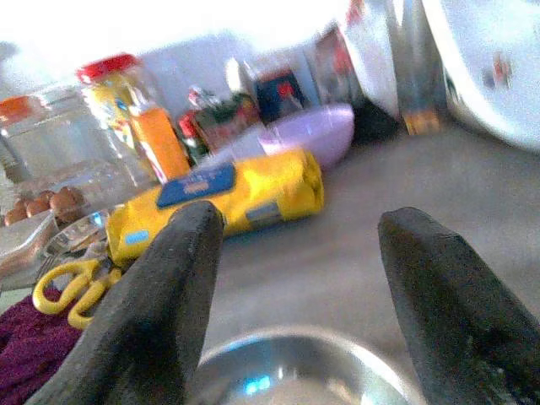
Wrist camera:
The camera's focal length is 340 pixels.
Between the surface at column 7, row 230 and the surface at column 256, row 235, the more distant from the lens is the surface at column 7, row 230.
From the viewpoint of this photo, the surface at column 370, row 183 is 37.2 centimeters away.
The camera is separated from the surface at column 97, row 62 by 54.9 centimeters.
